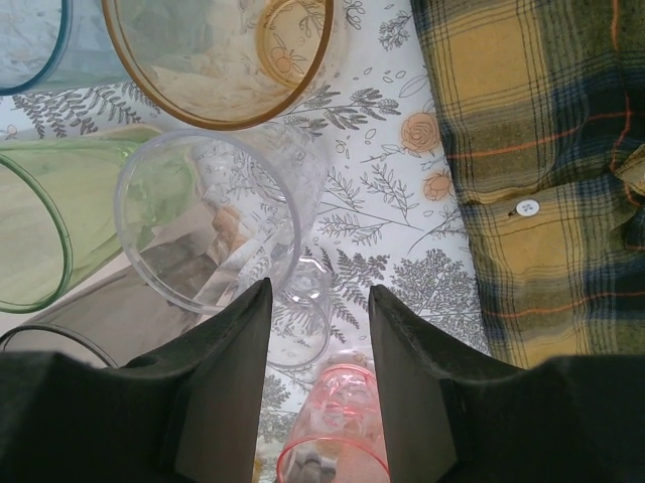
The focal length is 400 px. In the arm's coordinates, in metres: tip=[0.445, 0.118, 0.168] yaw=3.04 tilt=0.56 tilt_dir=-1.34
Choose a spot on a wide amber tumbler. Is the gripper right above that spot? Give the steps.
Wide amber tumbler: at (217, 49)
Where the gripper would land: (364, 196)
Offset right in the picture ≈ -0.104 m
Offset up in the picture ≈ 0.100 m
Picture right, in the arm's axes = (cos(yaw), sin(yaw)) = (cos(3.04), sin(3.04)) = (-0.995, 0.101)
Picture up, in the arm's axes = (-sin(yaw), cos(yaw)) = (-0.101, -0.995)
Move = offset right * picture right + offset up * picture up = -0.104 * (-0.995, 0.101) + 0.100 * (-0.101, -0.995) = (0.093, -0.110) m
Goal = tip + move = (0.445, 0.118) + (0.093, -0.110) = (0.538, 0.008) m
Length of the move = sqrt(0.093^2 + (-0.110)^2) = 0.144 m
Lined up (within 0.02 m)? 0.144 >= 0.02, so no
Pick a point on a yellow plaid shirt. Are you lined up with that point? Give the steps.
Yellow plaid shirt: at (545, 161)
Where the gripper would land: (364, 196)
Offset right in the picture ≈ 0.106 m
Offset up in the picture ≈ 0.035 m
Picture right, in the arm's axes = (cos(yaw), sin(yaw)) = (cos(3.04), sin(3.04)) = (-0.995, 0.101)
Picture up, in the arm's axes = (-sin(yaw), cos(yaw)) = (-0.101, -0.995)
Move = offset right * picture right + offset up * picture up = 0.106 * (-0.995, 0.101) + 0.035 * (-0.101, -0.995) = (-0.109, -0.024) m
Goal = tip + move = (0.445, 0.118) + (-0.109, -0.024) = (0.336, 0.094) m
Length of the move = sqrt((-0.109)^2 + (-0.024)^2) = 0.112 m
Lined up (within 0.02 m)? 0.112 >= 0.02, so no
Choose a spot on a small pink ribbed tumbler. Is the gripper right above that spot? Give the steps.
Small pink ribbed tumbler: at (337, 423)
Where the gripper would land: (364, 196)
Offset right in the picture ≈ -0.007 m
Offset up in the picture ≈ -0.146 m
Picture right, in the arm's axes = (cos(yaw), sin(yaw)) = (cos(3.04), sin(3.04)) = (-0.995, 0.101)
Picture up, in the arm's axes = (-sin(yaw), cos(yaw)) = (-0.101, -0.995)
Move = offset right * picture right + offset up * picture up = -0.007 * (-0.995, 0.101) + (-0.146) * (-0.101, -0.995) = (0.022, 0.145) m
Goal = tip + move = (0.445, 0.118) + (0.022, 0.145) = (0.467, 0.263) m
Length of the move = sqrt(0.022^2 + 0.145^2) = 0.147 m
Lined up (within 0.02 m)? 0.147 >= 0.02, so no
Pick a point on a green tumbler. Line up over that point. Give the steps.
Green tumbler: at (40, 222)
Where the gripper would land: (364, 196)
Offset right in the picture ≈ -0.130 m
Offset up in the picture ≈ 0.016 m, ignoring height (the point only appears below the landing spot because of the viewpoint)
Picture right, in the arm's axes = (cos(yaw), sin(yaw)) = (cos(3.04), sin(3.04)) = (-0.995, 0.101)
Picture up, in the arm's axes = (-sin(yaw), cos(yaw)) = (-0.101, -0.995)
Move = offset right * picture right + offset up * picture up = -0.130 * (-0.995, 0.101) + 0.016 * (-0.101, -0.995) = (0.128, -0.029) m
Goal = tip + move = (0.445, 0.118) + (0.128, -0.029) = (0.573, 0.089) m
Length of the move = sqrt(0.128^2 + (-0.029)^2) = 0.131 m
Lined up to begin with (within 0.02 m)? 0.131 >= 0.02, so no
